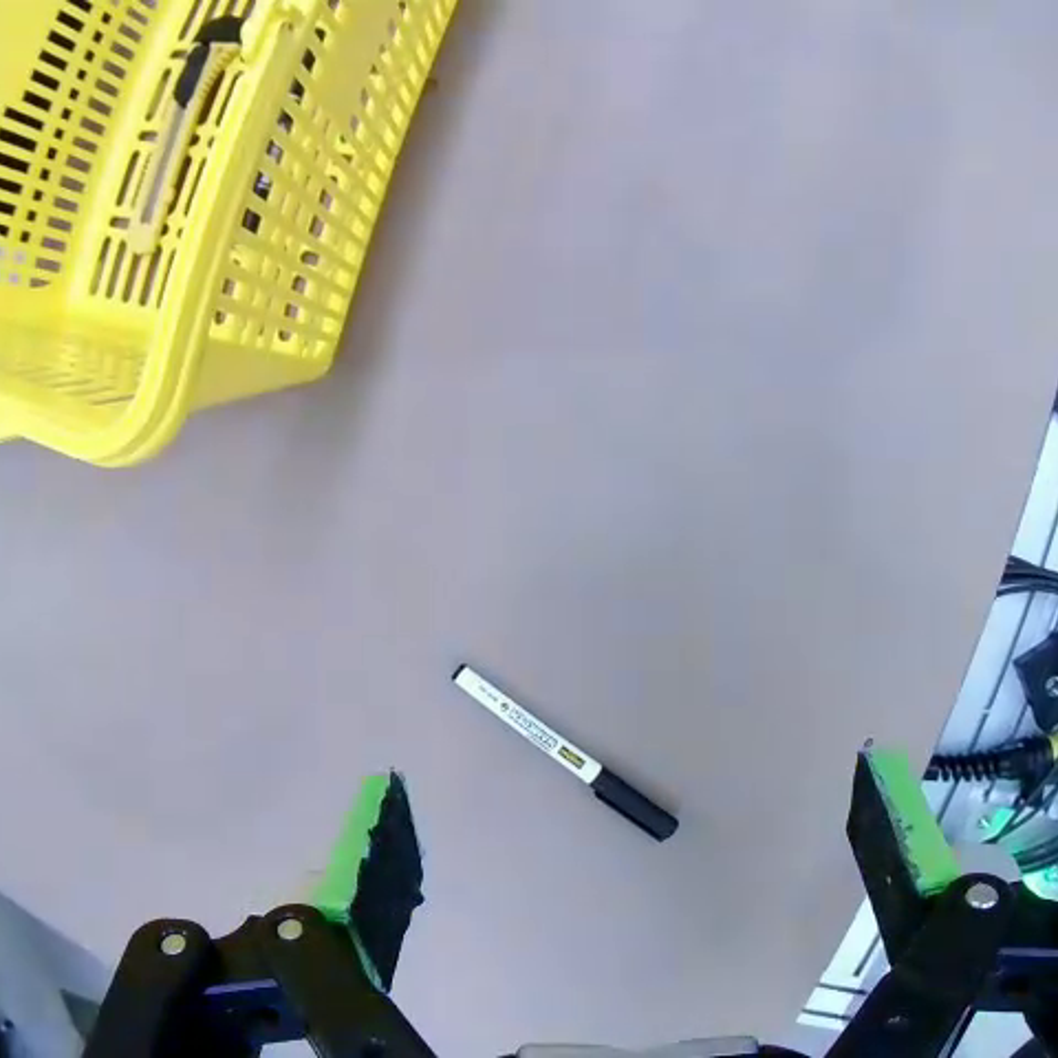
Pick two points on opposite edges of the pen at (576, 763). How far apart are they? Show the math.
True span ≈ 13.6 cm
Endpoints: (454, 673), (671, 833)
Span in the image = √((671 − 454)² + (833 − 673)²) = 270 px
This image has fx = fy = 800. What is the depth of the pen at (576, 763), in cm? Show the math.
Depth = focal length × true span / span in the image = 800 × 13.6 / 270 = 40.3 cm
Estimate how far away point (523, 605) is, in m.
0.39
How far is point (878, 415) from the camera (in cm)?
36.6
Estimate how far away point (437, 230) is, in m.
0.37
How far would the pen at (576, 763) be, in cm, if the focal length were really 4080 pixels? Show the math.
Depth = focal length × true span / span in the image = 4080 × 13.6 / 270 = 205.5 cm
